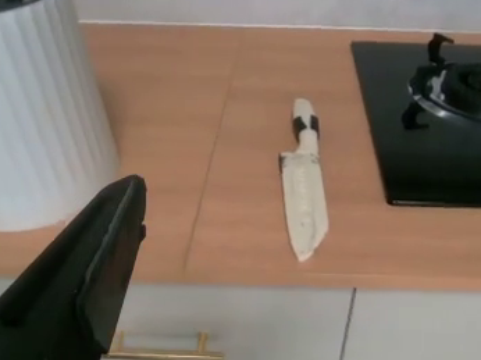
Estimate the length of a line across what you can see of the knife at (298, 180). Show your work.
Physical size ≈ 4.4 cm
Endpoints: (281, 182), (321, 178)
Size in pixels = sqrt((321 - 281)^2 + (182 - 178)^2) = 40 px
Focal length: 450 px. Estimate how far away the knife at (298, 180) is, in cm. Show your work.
Distance = focal length * physical size / size in pixels = 450 * 4.4 / 40 = 49.5 cm
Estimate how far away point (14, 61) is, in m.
0.34
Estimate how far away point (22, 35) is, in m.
0.34
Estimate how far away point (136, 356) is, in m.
0.49
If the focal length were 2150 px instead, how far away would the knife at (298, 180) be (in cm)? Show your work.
Distance = focal length * physical size / size in pixels = 2150 * 4.4 / 40 = 236.5 cm
